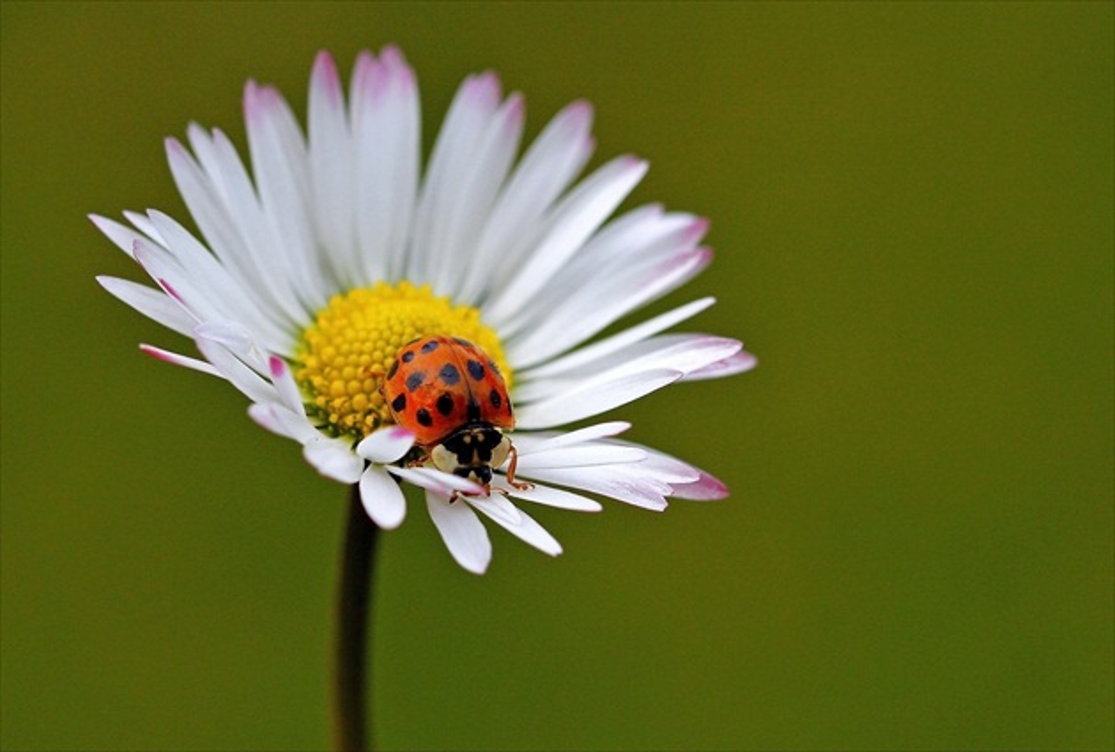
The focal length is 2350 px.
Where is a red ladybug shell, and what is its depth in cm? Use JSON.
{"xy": [445, 390], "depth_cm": 8.2}
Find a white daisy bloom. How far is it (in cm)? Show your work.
Location: (416, 276)
Edge pixels: (92, 218), (751, 367)
Apparent size = √((751 − 92)² + (367 − 218)²) = 676 px
Actual size ≈ 2.7 cm
Distance = focal length × actual size / apparent size = 2350 × 2.7 / 676 = 9.4 cm
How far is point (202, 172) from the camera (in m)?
0.086
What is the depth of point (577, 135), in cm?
9.5
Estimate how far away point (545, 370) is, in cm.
9.3
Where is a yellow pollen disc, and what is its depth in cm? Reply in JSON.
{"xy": [372, 351], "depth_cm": 8.9}
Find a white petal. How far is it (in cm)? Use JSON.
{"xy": [331, 168], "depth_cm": 9.3}
